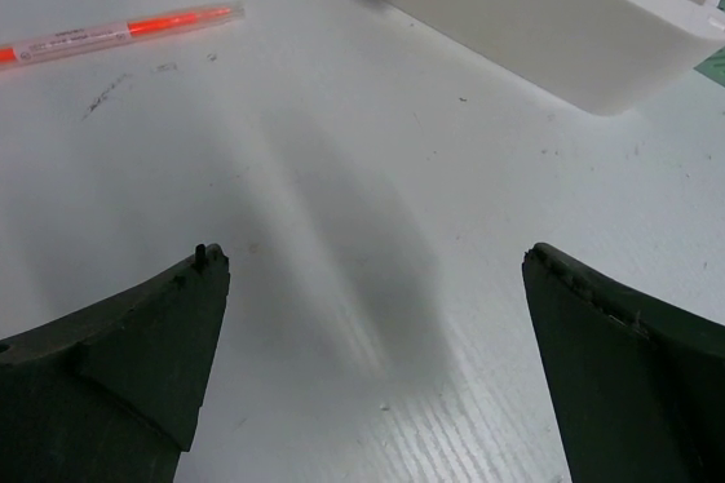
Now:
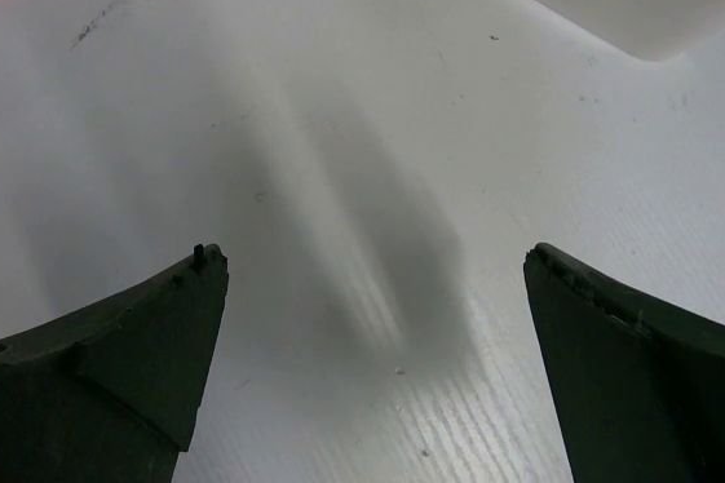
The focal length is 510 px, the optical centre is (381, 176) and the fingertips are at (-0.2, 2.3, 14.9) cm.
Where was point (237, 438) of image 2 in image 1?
[229, 470]
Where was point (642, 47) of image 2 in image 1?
[596, 104]
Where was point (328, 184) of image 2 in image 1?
[316, 233]
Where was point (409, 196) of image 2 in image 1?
[389, 242]
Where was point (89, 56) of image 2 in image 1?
[99, 124]
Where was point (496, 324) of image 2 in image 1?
[473, 361]
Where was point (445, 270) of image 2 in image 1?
[426, 306]
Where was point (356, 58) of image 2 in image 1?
[339, 120]
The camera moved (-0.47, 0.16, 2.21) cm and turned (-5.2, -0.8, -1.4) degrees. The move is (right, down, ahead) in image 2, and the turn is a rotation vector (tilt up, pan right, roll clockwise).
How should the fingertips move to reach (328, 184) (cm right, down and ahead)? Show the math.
Same point in image 1: (316, 233)
Lens distortion: small
Without the rotation = (316, 233) rotated by (5.2, 0.8, 1.4) degrees = (323, 185)
Shift in x = 323 - 328 = -5 px, too small to triangulate
Depth by eye ~ 20.0 cm
Right of the camera = (x - centre x) * depth / focal length = (328 - 381) * 20.0 / 510 = -2.1 cm
Down from the camera = (y - centre y) * depth / focal length = (184 - 176) * 20.0 / 510 = 0.3 cm
From the fingertips = (right, down, depth) - fingertips = (-2.1, 0.3, 20.0) - (-0.2, 2.3, 14.9) = (-1.9, -2.0, 5.1) cm
If I closed now, would that point be between the fingertips? no
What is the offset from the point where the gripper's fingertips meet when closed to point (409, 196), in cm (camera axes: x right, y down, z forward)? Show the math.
Same point in image 1: (389, 242)
Lens distortion: small
Without the rotation = (389, 242) rotated by (5.2, 0.8, 1.4) degrees = (395, 196)
Shift in x = 395 - 409 = -14 px
Pixels from centre = 395 - 381 = 14 px
Depth = (focal length * move right - pixels from centre * move ahead) / shift = (510 * (-0.47) - 14 * 2.21) / (-14) = (-239.7 - 30.94) / (-14) = -270.64 / (-14) = 19.3 cm
Right of the camera = (x - centre x) * depth / focal length = (409 - 381) * 19.3 / 510 = 1.1 cm
Down from the camera = (y - centre y) * depth / focal length = (196 - 176) * 19.3 / 510 = 0.8 cm
From the fingertips = (right, down, depth) - fingertips = (1.1, 0.8, 19.3) - (-0.2, 2.3, 14.9) = (1.3, -1.5, 4.4) cm
If I closed now, would that point be between the fingertips? no
